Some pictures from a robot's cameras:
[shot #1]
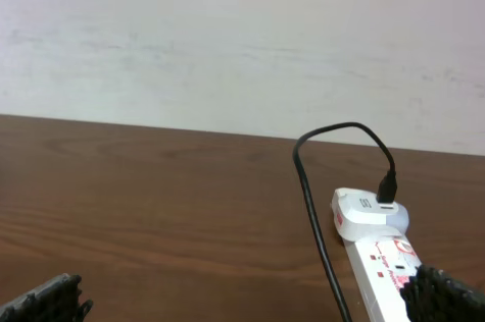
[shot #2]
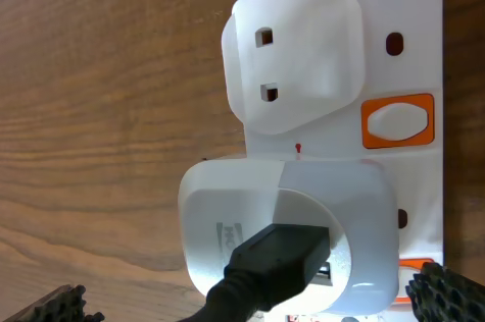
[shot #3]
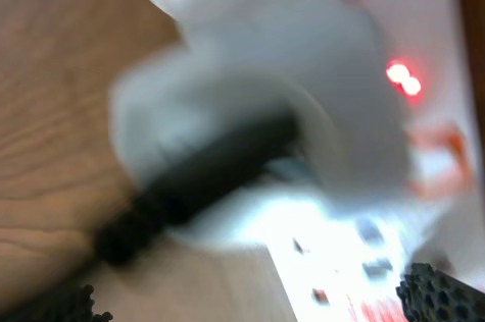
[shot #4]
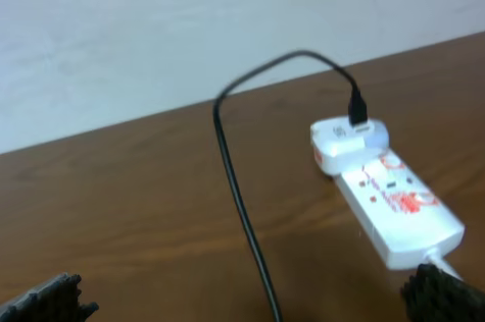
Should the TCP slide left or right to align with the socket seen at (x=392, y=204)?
Right

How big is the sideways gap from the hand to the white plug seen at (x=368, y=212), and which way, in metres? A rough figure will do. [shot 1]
0.13m right

